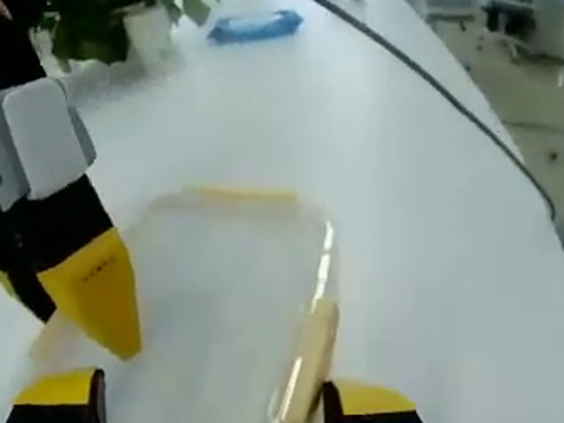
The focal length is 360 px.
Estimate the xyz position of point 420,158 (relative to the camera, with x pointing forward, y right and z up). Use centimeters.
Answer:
(30.2, 12.6, 4.6)

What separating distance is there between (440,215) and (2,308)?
35.2 cm

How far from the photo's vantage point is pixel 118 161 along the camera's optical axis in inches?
13.78

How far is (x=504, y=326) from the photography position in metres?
0.179

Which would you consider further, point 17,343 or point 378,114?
point 378,114

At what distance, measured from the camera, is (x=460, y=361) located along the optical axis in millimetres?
170

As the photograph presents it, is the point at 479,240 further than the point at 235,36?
No

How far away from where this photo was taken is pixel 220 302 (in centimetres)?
21.4

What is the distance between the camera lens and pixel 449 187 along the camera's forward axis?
0.272 metres

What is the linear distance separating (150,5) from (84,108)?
207 millimetres

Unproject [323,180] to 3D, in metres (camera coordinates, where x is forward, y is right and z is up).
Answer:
(0.292, 0.034, 0.025)

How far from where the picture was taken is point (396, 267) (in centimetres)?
22.2

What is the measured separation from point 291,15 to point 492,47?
2931 mm

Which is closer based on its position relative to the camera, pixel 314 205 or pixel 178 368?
pixel 178 368

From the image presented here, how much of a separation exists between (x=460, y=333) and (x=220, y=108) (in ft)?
1.145

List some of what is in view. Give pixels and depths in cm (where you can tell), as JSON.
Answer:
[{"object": "clear plastic container", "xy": [210, 365]}, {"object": "yellow latch", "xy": [299, 373]}, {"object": "white table", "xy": [420, 180], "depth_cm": 28.1}]

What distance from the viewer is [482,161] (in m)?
0.292

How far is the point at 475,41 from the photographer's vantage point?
103.90 inches
